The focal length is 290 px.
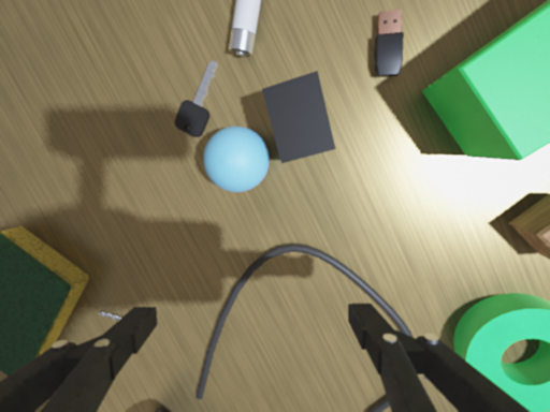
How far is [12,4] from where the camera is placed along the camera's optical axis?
20.9cm

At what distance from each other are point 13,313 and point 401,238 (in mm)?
300

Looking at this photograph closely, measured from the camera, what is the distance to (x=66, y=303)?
0.232 meters

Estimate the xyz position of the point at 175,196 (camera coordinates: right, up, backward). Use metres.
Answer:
(-0.073, 0.007, -0.215)

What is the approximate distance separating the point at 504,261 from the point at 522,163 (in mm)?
61

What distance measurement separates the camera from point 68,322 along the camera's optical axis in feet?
0.844

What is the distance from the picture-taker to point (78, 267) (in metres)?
0.244

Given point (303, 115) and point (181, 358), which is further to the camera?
point (181, 358)

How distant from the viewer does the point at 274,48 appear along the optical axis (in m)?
0.184

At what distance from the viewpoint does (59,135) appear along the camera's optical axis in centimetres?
22.3

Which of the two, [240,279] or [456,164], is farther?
[240,279]

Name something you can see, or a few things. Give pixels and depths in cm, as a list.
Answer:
- ball (235, 159): 16.2 cm
- key (194, 108): 19.7 cm
- USB stick (389, 44): 16.5 cm
- block (299, 117): 15.3 cm
- bolt (110, 315): 24.3 cm
- battery (244, 27): 17.1 cm

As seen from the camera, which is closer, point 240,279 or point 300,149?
point 300,149

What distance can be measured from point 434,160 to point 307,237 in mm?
93

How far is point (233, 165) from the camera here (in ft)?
0.533

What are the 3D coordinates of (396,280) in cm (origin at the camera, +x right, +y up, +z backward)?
(8.2, -5.0, -19.8)

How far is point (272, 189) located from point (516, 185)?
0.483ft

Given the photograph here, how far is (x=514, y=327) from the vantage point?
172 mm
